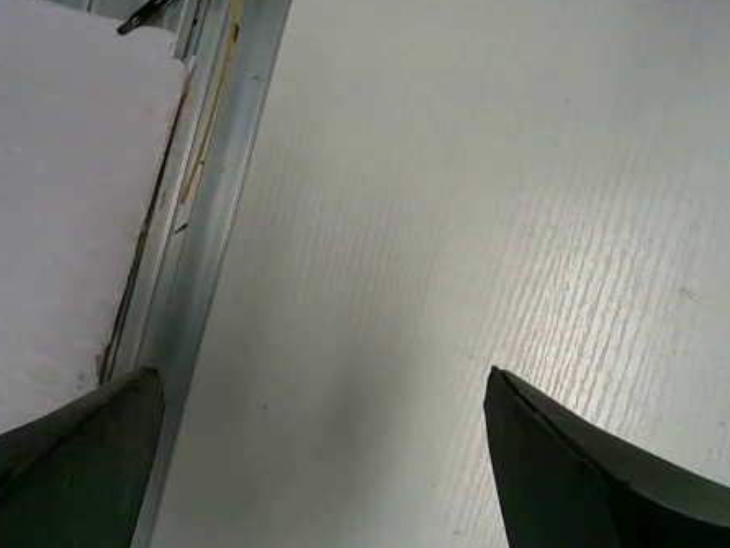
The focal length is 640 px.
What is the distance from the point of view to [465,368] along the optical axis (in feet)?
0.933

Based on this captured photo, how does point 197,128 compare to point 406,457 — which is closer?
point 406,457

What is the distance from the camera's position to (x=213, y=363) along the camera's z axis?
0.294 m

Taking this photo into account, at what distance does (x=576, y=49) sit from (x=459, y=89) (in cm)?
5.4

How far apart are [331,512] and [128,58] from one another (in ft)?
0.762

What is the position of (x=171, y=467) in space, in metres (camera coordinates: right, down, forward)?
(-0.091, 0.090, 0.292)

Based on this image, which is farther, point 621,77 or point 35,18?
point 35,18

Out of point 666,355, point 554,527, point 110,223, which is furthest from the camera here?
point 110,223

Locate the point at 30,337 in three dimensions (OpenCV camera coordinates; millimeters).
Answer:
(-159, 30, 298)

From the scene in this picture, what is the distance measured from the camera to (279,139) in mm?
300

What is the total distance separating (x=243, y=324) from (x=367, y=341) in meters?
0.058

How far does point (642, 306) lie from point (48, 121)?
287 millimetres

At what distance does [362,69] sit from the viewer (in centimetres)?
29.9

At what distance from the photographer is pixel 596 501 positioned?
0.083 meters

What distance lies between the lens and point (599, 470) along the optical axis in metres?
0.087

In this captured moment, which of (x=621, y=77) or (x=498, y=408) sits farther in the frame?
(x=621, y=77)

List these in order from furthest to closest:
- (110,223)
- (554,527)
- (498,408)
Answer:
(110,223)
(498,408)
(554,527)

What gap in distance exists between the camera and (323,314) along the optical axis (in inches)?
11.48

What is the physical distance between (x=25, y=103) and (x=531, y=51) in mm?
239

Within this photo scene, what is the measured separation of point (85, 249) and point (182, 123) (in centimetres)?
7.5

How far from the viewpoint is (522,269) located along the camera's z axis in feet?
0.937

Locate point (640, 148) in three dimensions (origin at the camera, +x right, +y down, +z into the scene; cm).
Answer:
(12.0, -5.5, 28.5)

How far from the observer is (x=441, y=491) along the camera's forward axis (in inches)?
11.06
